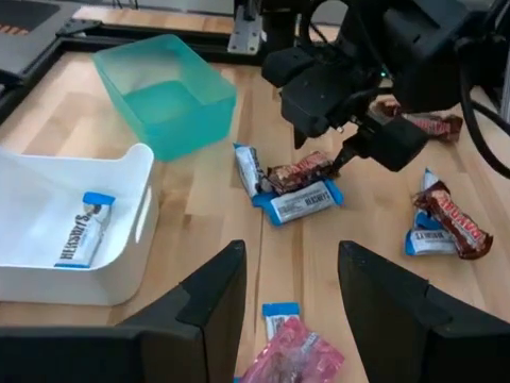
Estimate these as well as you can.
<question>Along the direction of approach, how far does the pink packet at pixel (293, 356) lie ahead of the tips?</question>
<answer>~120 mm.</answer>
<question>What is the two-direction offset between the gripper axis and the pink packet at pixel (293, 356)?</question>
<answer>Right 15 mm, then down 163 mm.</answer>
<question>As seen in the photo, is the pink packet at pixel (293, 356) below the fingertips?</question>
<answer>Yes.</answer>
